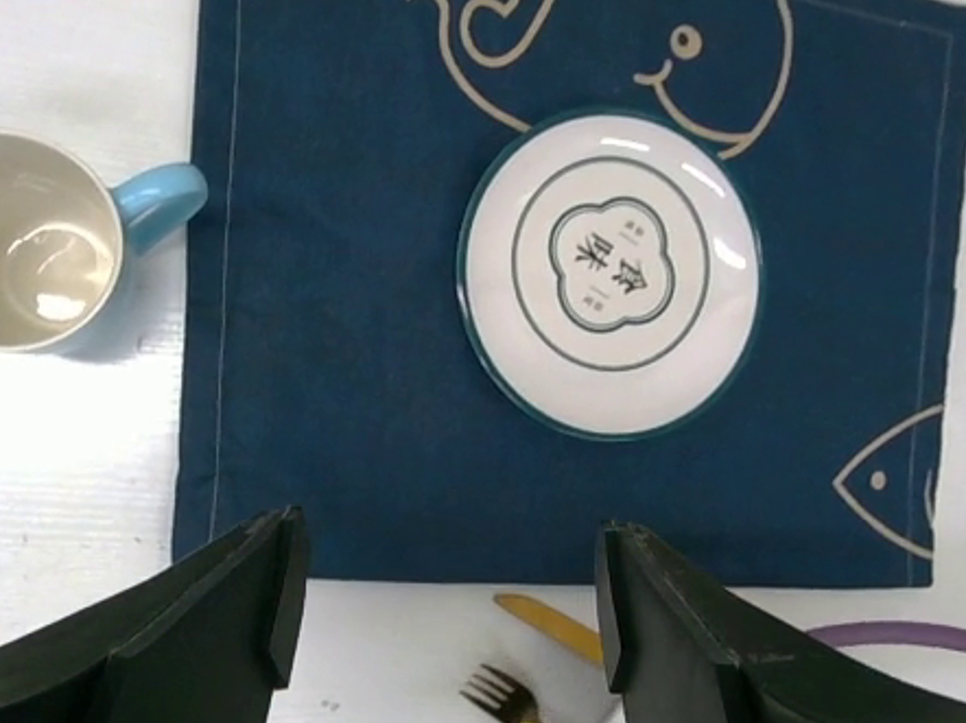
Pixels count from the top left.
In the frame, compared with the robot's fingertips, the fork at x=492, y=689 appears lower.
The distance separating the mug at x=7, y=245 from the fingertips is 0.341 m.
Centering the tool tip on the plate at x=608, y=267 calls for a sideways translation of 0.075 m to the right.
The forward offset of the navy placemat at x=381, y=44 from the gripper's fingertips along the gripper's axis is 0.357 m.
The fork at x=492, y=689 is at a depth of 0.478 m.
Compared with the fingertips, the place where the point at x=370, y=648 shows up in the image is lower.
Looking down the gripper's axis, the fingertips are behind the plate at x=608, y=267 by 0.297 m.
